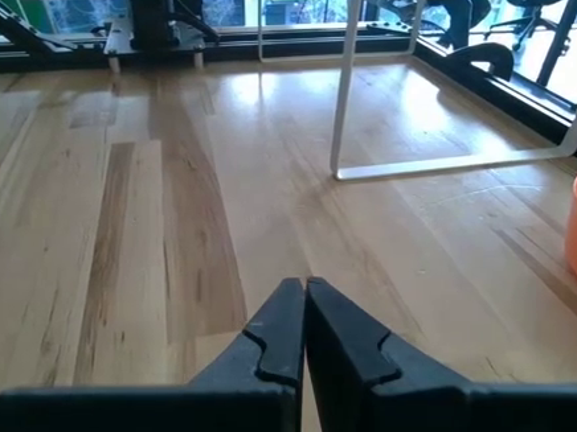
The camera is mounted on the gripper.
Q1. Estimate how far from the lens point (458,216) is. Round it. Spell it out.
A1. thirty-two centimetres

Q2. Which sits further from the lens, point (16,77) or point (88,219)?
A2. point (16,77)

Q3. how far between point (88,219) and point (458,216)
Round it. Spell it out.
A3. twenty-six centimetres

Q4. I'm trying to figure out if point (563,219) or point (109,258) is closer to the camera. Which?
A4. point (109,258)

Q5. What depth does the camera see point (118,295) at? Round it. Spell it out.
A5. twenty-four centimetres

Q6. Distance from camera to point (159,371): does it exceed 43 centimetres?
A6. no

Q7. how far point (563,219) from point (109,258)
Round it. Spell it out.
A7. thirty-one centimetres

